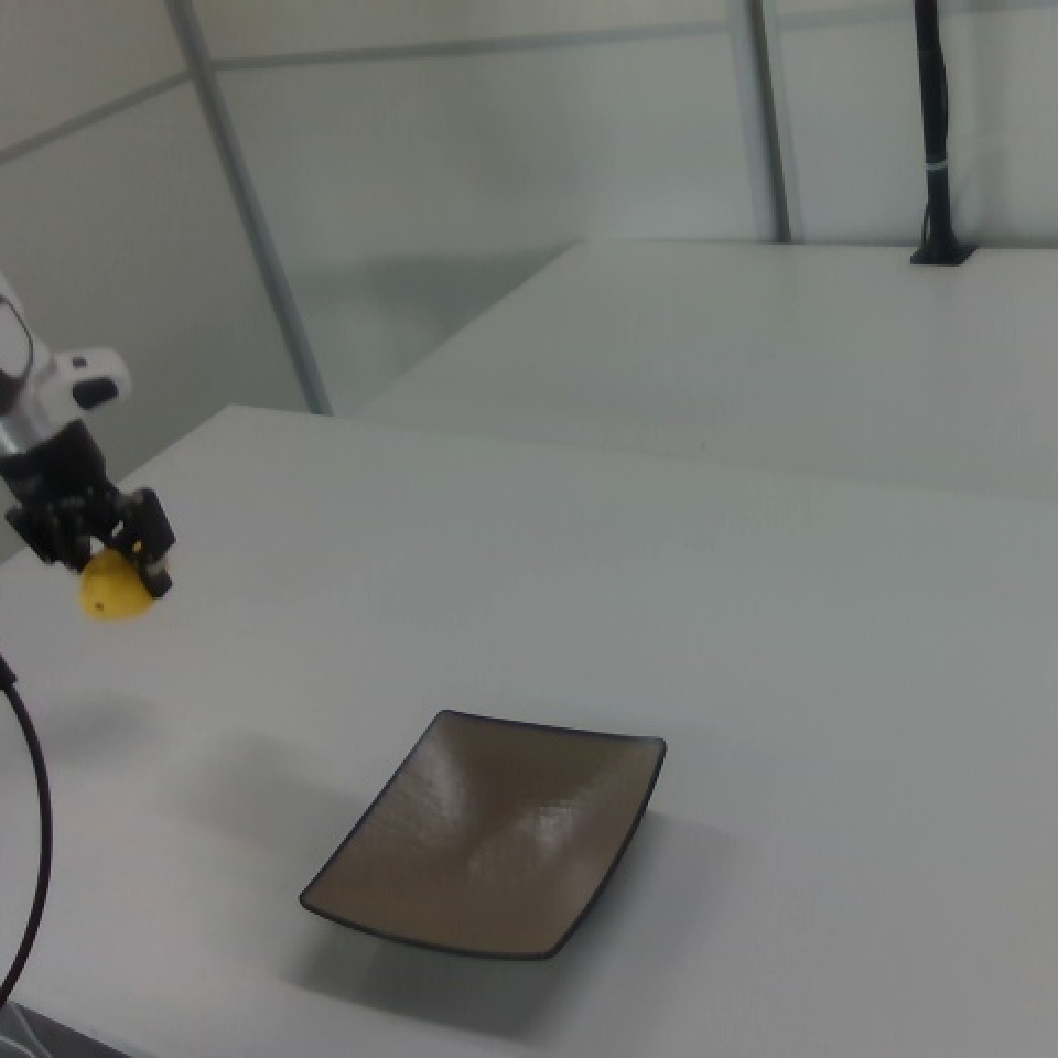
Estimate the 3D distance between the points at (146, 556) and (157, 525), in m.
0.029
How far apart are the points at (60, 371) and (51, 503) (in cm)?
10.7
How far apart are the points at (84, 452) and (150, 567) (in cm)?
11.5
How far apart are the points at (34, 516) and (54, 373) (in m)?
0.156
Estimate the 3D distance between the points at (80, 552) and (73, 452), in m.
0.128
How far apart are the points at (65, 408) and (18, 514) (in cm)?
14.2
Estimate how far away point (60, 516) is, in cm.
111.0
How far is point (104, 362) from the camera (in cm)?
106.5
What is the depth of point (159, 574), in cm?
114.4
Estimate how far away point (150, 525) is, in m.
1.106
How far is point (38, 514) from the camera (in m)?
1.122
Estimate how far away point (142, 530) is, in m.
1.099
